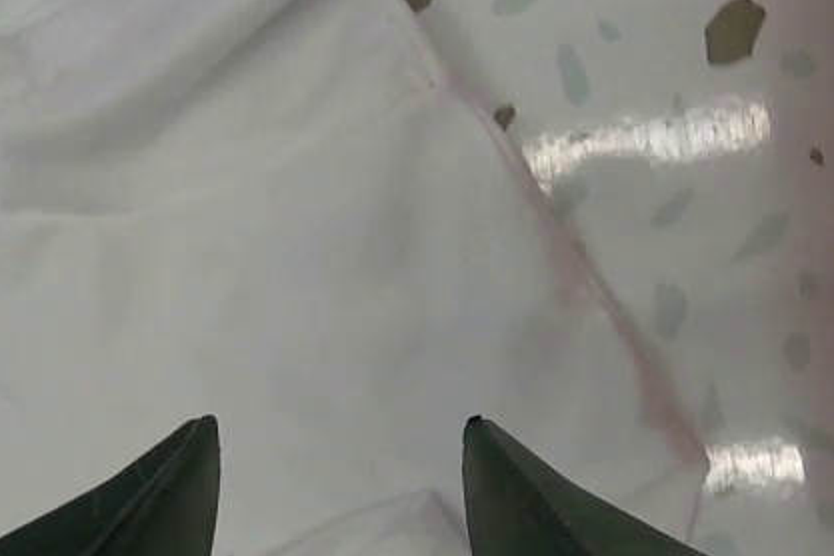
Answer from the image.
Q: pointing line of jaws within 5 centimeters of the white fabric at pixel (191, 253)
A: no
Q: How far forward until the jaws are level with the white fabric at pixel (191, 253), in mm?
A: 123 millimeters
